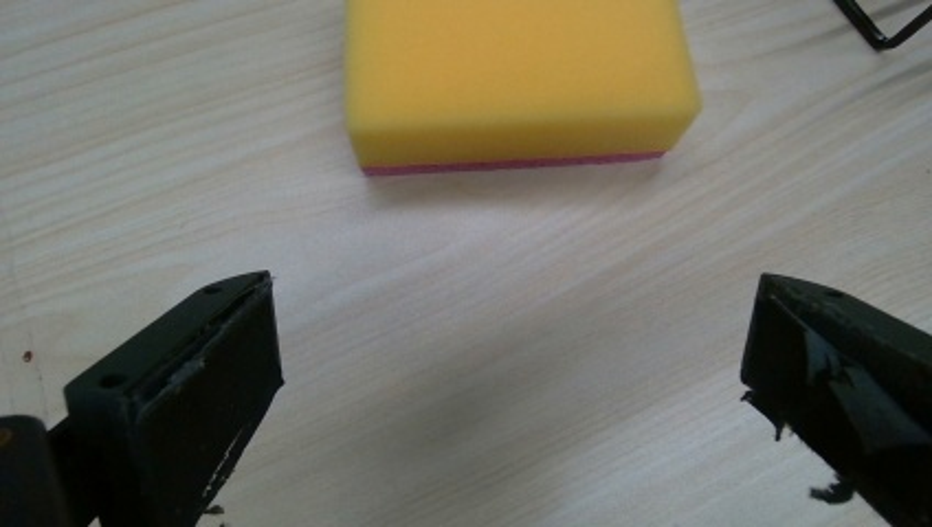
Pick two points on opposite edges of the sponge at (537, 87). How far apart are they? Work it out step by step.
True span ≈ 10.8 cm
Edge pixels: (346, 87), (697, 87)
Span in the image = 697 − 346 = 351 px
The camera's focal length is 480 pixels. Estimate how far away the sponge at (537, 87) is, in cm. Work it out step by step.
Distance = focal length × true span / span in the image = 480 × 10.8 / 351 = 14.8 cm
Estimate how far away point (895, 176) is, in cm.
17.3
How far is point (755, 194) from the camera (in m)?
0.170
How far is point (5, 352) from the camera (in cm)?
14.9
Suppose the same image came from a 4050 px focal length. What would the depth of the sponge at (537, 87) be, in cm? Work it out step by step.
Distance = focal length × true span / span in the image = 4050 × 10.8 / 351 = 124.6 cm
